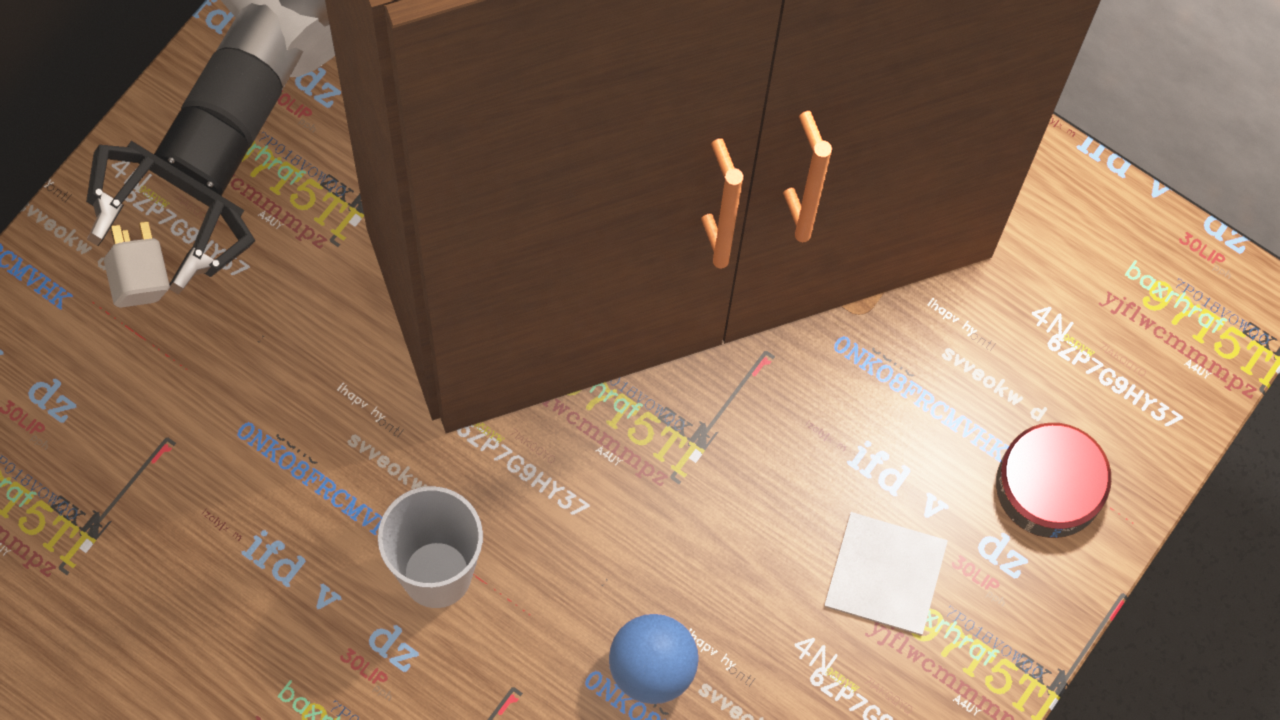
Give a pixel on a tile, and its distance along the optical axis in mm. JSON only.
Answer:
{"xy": [886, 573], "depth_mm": 1990}

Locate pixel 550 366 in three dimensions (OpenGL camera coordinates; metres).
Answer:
(-0.067, -0.005, -1.956)

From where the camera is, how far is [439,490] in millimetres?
1896

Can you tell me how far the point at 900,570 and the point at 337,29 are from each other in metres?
0.63

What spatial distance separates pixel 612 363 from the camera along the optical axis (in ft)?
6.56

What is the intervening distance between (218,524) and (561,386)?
283 millimetres

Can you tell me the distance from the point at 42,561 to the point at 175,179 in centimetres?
30.8

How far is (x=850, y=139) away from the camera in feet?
5.70

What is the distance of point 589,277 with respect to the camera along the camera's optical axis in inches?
71.22

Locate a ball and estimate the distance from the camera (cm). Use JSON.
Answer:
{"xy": [653, 658], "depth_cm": 190.0}

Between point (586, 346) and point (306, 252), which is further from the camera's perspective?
point (306, 252)

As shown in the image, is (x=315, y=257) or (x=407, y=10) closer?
(x=407, y=10)

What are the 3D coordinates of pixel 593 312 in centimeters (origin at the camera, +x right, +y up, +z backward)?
(-3.4, 3.4, -187.8)

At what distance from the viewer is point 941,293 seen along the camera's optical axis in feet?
6.80

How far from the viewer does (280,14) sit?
2025 mm

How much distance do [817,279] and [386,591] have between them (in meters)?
0.41

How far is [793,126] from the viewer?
5.518ft

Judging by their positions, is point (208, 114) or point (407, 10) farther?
point (208, 114)

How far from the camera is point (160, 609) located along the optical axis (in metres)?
1.97
